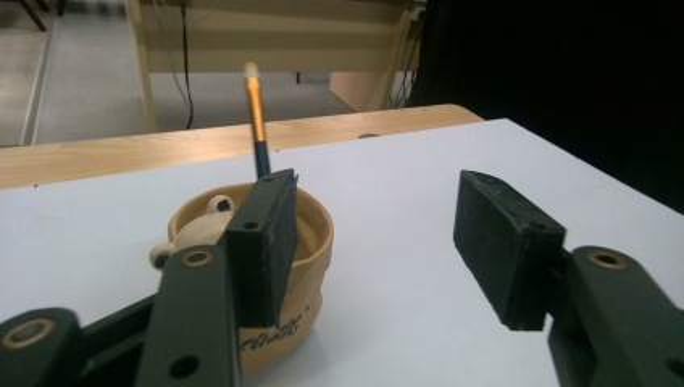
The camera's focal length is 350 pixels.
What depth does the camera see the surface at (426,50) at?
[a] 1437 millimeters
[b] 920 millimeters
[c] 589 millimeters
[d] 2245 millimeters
[a] 1437 millimeters
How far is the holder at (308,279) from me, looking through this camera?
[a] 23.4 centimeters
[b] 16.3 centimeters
[b] 16.3 centimeters
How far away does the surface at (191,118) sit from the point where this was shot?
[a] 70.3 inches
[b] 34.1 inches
[a] 70.3 inches
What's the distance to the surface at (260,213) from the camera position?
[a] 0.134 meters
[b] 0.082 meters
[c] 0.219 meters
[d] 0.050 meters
[b] 0.082 meters
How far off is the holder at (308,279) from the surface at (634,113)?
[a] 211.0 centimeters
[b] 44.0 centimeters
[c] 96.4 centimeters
[c] 96.4 centimeters
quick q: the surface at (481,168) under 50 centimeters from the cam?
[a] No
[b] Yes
[b] Yes
